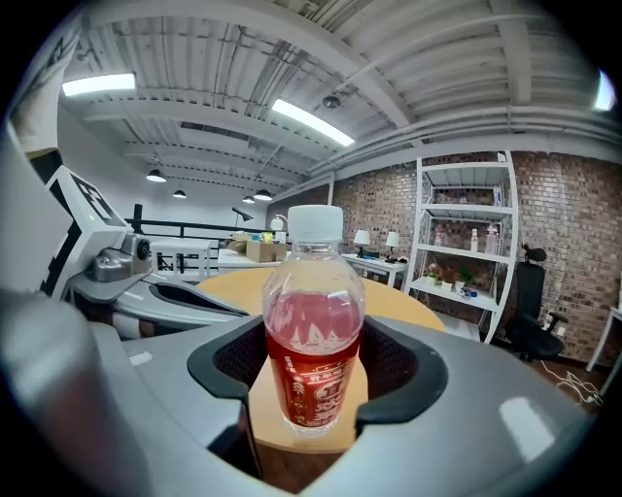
(1) What's the length of the vector from the round tan tabletop @ 402,303 to the point at 437,262?
[A] 2.9ft
[B] 5.3ft
Solution: [B]
(2) Pick the farther one: the cardboard box @ 258,250 or the round tan tabletop @ 402,303.
[A] the cardboard box
[B] the round tan tabletop
Solution: [A]
(3) Tell me the distance between the point at 302,192 and the cardboard box @ 258,250.
[A] 26.6ft
[B] 13.3ft
[C] 9.4ft
[D] 18.8ft
Solution: [B]
(4) Which has more distance from the camera: the point at 437,262 or the point at 238,277?
[A] the point at 437,262
[B] the point at 238,277
Solution: [A]
(5) Say the depth of the point at 361,201.
[A] 9.0ft
[B] 0.9ft
[C] 2.0ft
[D] 4.2ft
Solution: [A]
(6) Which is the more distant of the point at 329,152 and the point at 382,210?
[A] the point at 329,152
[B] the point at 382,210
Solution: [A]
(7) Find the distance between the point at 302,192 and the camera.
[A] 142.5ft
[B] 15.2ft
[C] 67.6ft
[D] 32.1ft
Solution: [B]
(8) the point at 242,242 further than 6.2ft from cam
[A] Yes
[B] No
Solution: [B]
